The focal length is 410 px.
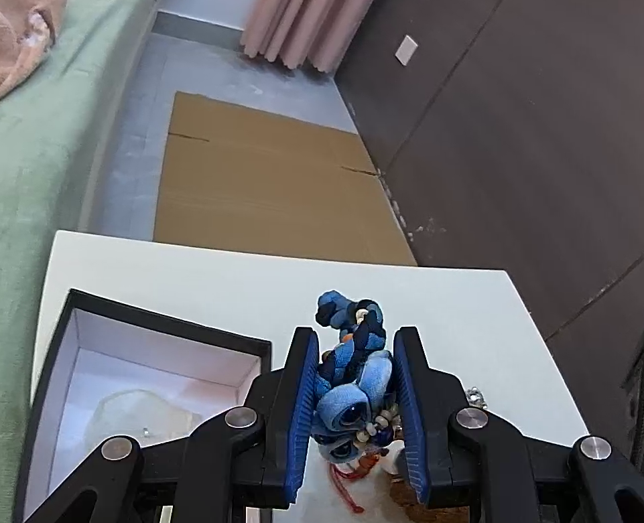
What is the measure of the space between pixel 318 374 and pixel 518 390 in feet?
0.973

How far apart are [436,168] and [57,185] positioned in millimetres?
978

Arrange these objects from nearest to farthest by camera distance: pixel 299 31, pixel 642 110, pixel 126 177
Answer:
pixel 642 110, pixel 126 177, pixel 299 31

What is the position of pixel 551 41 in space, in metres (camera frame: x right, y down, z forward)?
(0.520, -0.501, 0.739)

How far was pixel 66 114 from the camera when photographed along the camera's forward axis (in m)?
0.331

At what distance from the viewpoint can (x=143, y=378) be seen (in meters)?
0.215

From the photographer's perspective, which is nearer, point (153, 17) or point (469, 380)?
point (469, 380)

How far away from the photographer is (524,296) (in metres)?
0.797

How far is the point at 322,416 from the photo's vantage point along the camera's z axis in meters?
0.096

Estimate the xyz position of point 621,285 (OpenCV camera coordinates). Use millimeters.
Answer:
(532, 53, 597)

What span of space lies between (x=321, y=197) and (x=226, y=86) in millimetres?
582

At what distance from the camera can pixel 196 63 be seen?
1357mm

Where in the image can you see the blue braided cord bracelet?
[353,373]

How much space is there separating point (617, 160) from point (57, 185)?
845 mm

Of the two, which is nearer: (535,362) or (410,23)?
(535,362)

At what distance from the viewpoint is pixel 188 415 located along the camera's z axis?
0.213 meters

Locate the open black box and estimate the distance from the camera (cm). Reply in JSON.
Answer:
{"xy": [82, 370], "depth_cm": 20.0}

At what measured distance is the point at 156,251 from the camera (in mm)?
276

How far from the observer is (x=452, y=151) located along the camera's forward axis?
1.030 meters
